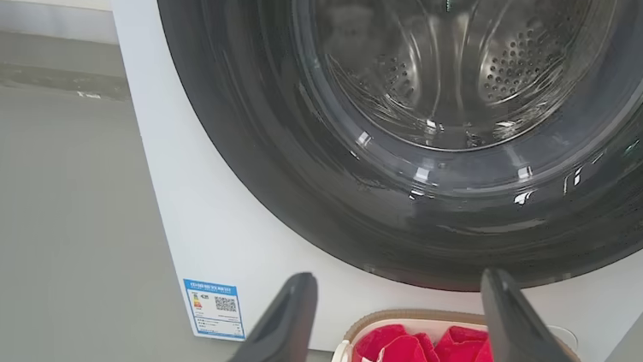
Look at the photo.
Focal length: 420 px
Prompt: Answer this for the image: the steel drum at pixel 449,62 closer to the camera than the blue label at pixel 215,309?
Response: Yep

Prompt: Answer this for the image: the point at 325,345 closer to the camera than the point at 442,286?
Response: Nope

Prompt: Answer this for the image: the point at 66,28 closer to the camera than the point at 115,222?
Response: Nope

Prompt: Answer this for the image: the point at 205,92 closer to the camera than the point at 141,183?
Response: Yep

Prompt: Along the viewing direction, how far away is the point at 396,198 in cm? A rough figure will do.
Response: 42

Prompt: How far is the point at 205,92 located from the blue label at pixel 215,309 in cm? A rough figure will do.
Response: 32

